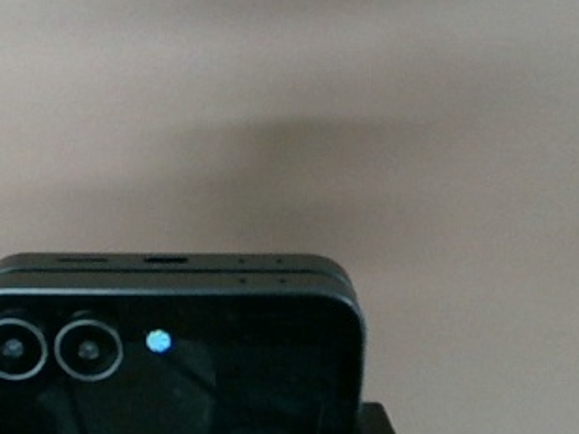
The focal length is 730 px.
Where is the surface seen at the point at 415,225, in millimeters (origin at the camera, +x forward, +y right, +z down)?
(289, 48, 3)

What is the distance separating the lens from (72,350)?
0.123 meters

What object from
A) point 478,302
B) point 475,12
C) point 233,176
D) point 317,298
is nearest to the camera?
point 317,298

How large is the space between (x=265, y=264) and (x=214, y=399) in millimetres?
25

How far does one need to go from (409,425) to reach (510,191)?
0.118 m

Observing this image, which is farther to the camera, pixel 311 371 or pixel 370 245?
pixel 370 245

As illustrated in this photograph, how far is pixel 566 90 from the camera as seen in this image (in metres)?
0.263

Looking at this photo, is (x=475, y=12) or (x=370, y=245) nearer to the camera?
(x=475, y=12)

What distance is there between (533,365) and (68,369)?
24.2 centimetres

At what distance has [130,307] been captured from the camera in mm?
121

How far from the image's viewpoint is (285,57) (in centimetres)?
25.9

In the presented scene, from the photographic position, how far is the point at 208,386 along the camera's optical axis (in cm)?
12.8

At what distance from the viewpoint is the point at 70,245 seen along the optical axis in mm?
298

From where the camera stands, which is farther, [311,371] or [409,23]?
[409,23]

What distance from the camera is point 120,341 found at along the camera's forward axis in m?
0.122

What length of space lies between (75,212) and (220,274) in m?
0.180

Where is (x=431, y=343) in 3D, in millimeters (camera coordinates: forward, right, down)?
(315, 58, 52)

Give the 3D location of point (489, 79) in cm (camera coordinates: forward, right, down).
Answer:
(26.2, 7.1, -4.9)

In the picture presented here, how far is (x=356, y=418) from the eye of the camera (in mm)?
135

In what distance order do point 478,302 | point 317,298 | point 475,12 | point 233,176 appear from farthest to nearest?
point 478,302 > point 233,176 > point 475,12 > point 317,298

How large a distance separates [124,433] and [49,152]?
0.573 ft

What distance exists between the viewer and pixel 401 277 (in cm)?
30.0

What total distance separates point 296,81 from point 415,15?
47 mm
